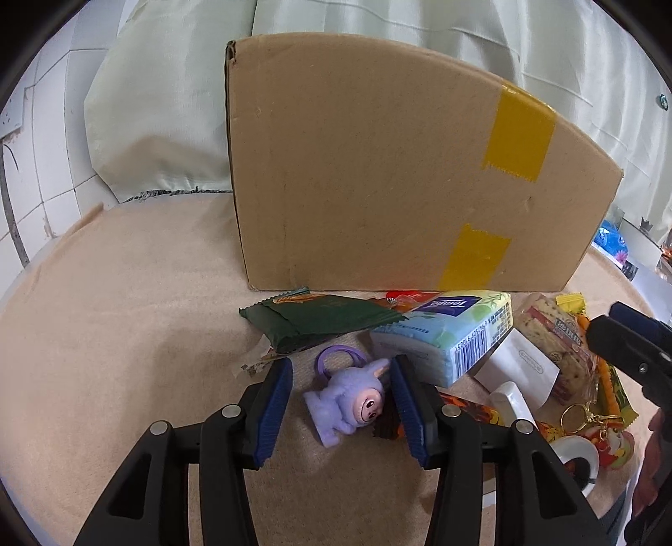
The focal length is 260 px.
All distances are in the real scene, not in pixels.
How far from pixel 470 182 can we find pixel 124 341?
27.6cm

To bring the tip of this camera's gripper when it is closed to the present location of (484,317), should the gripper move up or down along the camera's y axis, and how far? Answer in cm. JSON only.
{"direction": "up", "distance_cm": 2.0}

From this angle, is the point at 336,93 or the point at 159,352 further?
the point at 159,352

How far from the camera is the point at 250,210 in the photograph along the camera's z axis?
15.5 centimetres

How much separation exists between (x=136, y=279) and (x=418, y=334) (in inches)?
9.91

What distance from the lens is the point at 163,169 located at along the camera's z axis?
341 mm

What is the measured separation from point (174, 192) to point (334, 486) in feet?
1.613

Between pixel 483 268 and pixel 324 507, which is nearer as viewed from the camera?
pixel 324 507

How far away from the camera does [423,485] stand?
0.095 meters

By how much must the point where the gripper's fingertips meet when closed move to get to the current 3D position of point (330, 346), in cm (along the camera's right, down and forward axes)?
(-0.5, 0.0, 2.7)

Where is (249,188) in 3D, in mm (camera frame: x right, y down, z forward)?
(-56, -64, 145)

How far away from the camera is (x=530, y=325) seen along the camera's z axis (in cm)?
14.6

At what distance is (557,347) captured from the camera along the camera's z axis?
0.128 metres

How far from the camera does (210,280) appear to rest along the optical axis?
0.202 meters

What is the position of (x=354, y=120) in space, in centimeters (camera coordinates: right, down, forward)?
(0.8, -9.5, 12.0)

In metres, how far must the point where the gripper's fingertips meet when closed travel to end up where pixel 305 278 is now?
0.083

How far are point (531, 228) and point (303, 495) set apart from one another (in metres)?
0.247

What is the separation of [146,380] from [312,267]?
14.5 cm

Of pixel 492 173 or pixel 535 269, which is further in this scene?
pixel 535 269

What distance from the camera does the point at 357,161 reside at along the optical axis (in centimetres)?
13.7

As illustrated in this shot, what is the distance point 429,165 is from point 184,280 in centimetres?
21.5

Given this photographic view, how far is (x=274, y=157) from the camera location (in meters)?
0.133

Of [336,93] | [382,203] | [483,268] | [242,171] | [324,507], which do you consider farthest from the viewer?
[483,268]

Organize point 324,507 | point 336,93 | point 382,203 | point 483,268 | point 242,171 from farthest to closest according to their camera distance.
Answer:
point 483,268 → point 382,203 → point 242,171 → point 336,93 → point 324,507

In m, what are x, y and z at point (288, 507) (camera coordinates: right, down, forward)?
(-0.024, 0.099, 0.086)

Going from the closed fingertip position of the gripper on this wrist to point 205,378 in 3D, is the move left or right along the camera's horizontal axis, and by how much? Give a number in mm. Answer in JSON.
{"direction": "left", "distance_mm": 82}

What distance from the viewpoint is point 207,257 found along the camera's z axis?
0.227 meters
